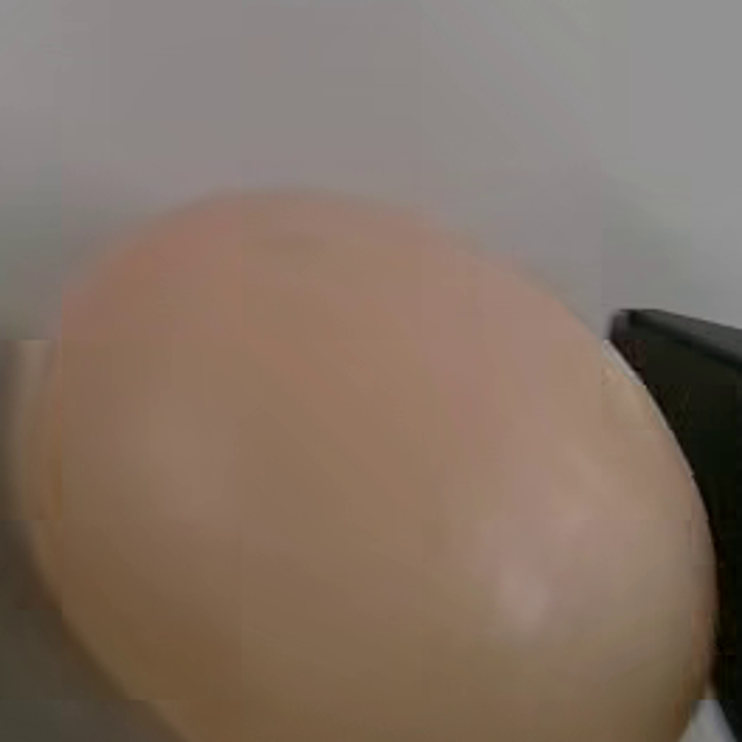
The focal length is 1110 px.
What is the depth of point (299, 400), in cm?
7.0
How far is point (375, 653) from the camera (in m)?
0.06
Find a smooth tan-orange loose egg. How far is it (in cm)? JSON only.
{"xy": [369, 507], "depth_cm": 6.6}
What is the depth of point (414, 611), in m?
0.06
